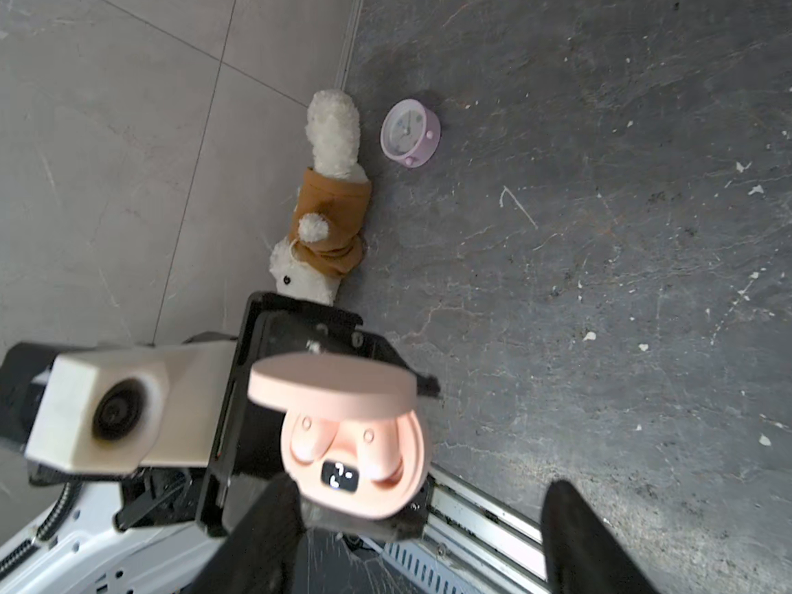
### aligned with the peach-pink oval charging case at (356,408) within 2 in? Yes or no?
Yes.

### How far forward of the tool tip is the peach-pink oval charging case at (356,408), along the tool axis, in inches?
1.5 in.

